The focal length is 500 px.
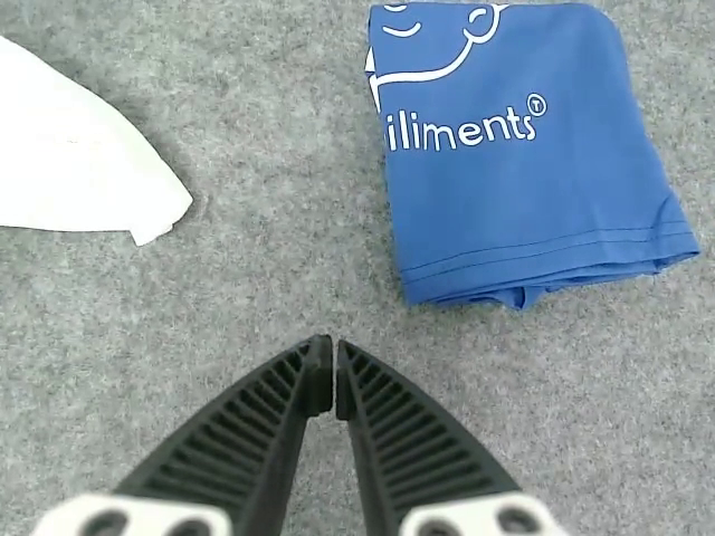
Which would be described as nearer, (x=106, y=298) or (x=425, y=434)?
(x=425, y=434)

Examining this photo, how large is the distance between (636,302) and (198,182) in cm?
24.3

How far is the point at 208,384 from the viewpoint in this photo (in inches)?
9.08

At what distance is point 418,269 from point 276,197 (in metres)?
0.082

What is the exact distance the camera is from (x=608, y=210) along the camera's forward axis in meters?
0.253

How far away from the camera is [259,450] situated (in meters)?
0.092

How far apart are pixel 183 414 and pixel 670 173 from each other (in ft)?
0.995

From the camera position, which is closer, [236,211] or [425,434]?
[425,434]

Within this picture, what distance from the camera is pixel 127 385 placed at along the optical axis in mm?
225

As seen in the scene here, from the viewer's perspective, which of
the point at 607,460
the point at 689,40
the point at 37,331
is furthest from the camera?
the point at 689,40

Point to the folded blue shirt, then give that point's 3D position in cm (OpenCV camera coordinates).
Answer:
(514, 155), at (7.5, -5.8, 25.8)

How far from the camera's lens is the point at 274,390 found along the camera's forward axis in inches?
4.60

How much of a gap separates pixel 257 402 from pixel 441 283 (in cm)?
14.5

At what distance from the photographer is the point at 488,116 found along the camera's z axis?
0.863ft

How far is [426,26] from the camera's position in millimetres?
264

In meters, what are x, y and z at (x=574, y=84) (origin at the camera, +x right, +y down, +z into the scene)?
(0.112, -0.100, 0.276)

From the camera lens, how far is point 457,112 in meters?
0.262

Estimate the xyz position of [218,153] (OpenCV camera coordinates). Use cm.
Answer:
(-7.7, -5.9, 25.9)
